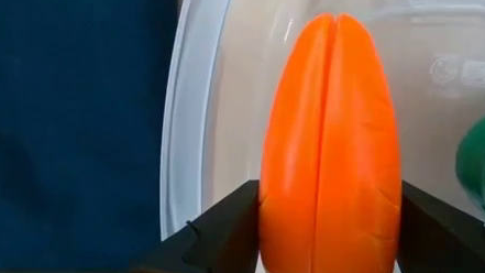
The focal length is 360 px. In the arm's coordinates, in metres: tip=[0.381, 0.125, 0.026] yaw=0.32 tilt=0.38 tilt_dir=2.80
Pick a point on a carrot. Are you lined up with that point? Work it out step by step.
Carrot: at (329, 174)
Where the gripper would land: (323, 192)
Error right in the picture ≈ 0.008 m
Error up in the picture ≈ 0.013 m
Picture right, in the arm's axes = (cos(yaw), sin(yaw)) = (cos(0.32), sin(0.32)) = (0.949, 0.315)
Picture up, in the arm's axes = (-sin(yaw), cos(yaw)) = (-0.315, 0.949)
Move = error right * picture right + error up * picture up = 0.008 * (0.949, 0.315) + 0.013 * (-0.315, 0.949) = (0.003, 0.015) m
Goal = tip + move = (0.381, 0.125) + (0.003, 0.015) = (0.384, 0.140) m
Distance to move = sqrt(0.003^2 + 0.015^2) = 0.015 m
Lined up (within 0.02 m)? 0.015 < 0.02, so yes
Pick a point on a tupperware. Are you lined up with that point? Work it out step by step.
Tupperware: at (483, 8)
Where the gripper would land: (323, 192)
Error right in the picture ≈ 0.046 m
Error up in the picture ≈ 0.057 m
Picture right, in the arm's axes = (cos(yaw), sin(yaw)) = (cos(0.32), sin(0.32)) = (0.949, 0.315)
Picture up, in the arm's axes = (-sin(yaw), cos(yaw)) = (-0.315, 0.949)
Move = error right * picture right + error up * picture up = 0.046 * (0.949, 0.315) + 0.057 * (-0.315, 0.949) = (0.026, 0.069) m
Goal = tip + move = (0.381, 0.125) + (0.026, 0.069) = (0.407, 0.194) m
Distance to move = sqrt(0.026^2 + 0.069^2) = 0.074 m
Lined up (within 0.02 m)? 0.074 >= 0.02, so no
